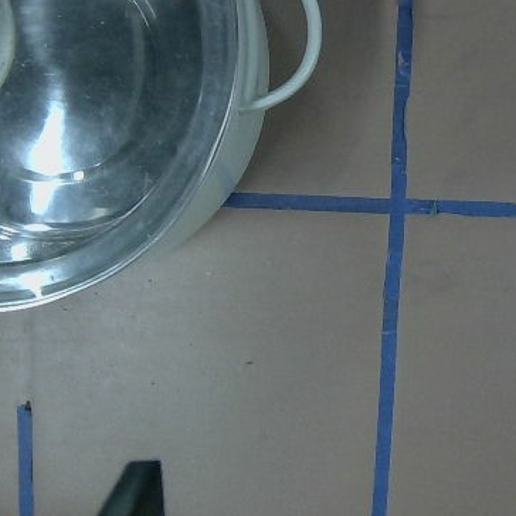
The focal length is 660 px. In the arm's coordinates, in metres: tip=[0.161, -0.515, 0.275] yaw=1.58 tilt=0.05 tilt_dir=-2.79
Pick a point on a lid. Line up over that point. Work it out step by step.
Lid: at (47, 34)
Where the gripper would land: (337, 294)
Offset right in the image ≈ -0.166 m
Offset up in the image ≈ 0.162 m
Image right, in the arm's axes = (cos(yaw), sin(yaw)) = (cos(1.58), sin(1.58)) = (-0.009, 1.000)
Image up, in the arm's axes = (-sin(yaw), cos(yaw)) = (-1.000, -0.009)
Move = offset right × image right + offset up × image up = -0.166 × (-0.009, 1.000) + 0.162 × (-1.000, -0.009) = (-0.161, -0.167) m
Goal = tip + move = (0.161, -0.515) + (-0.161, -0.167) = (0.000, -0.682) m
Length of the move = √((-0.161)² + (-0.167)²) = 0.232 m
Lined up before the move (within 0.02 m)? 0.232 ≥ 0.02, so no
